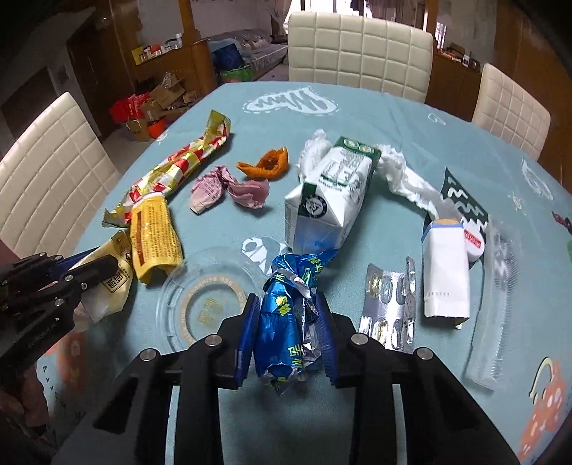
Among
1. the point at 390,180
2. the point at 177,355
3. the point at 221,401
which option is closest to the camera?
the point at 177,355

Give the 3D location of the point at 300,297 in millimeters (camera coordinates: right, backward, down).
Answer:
(7, -107, 27)

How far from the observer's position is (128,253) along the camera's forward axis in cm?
15.6

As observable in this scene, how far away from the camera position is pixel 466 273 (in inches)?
4.67

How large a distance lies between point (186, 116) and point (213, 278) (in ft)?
1.15

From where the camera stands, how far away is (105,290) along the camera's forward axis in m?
0.13

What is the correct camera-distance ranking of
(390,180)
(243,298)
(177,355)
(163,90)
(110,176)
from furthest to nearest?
(163,90), (110,176), (390,180), (243,298), (177,355)

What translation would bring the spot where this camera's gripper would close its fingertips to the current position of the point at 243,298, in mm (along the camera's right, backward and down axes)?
(-32, -24, 3)

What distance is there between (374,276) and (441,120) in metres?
0.41

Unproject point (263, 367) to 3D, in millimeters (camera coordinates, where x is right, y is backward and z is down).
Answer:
(-9, -77, 49)

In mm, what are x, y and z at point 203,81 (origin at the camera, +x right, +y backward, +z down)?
(-801, -1603, -1572)

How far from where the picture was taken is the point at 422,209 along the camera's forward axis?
7.47 inches

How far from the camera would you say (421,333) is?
12.9 cm

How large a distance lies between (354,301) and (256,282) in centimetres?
7.3

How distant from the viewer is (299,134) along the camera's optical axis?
26.4cm

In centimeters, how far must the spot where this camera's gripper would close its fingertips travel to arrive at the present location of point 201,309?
6.8

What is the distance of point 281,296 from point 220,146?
8.43 inches

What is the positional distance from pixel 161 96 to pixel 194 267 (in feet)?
7.42

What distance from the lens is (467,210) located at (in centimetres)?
18.8

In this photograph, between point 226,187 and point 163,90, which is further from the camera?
point 163,90

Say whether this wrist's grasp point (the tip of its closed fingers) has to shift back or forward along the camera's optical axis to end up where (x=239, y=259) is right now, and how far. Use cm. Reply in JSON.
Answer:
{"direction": "forward", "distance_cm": 4.1}

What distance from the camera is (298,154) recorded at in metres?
0.24

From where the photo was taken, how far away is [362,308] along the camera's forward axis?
14.5 cm

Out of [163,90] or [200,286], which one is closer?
[200,286]

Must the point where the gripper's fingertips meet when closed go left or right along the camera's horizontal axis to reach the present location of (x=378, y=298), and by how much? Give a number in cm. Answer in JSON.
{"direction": "right", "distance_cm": 6.5}

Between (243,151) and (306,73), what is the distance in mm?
428
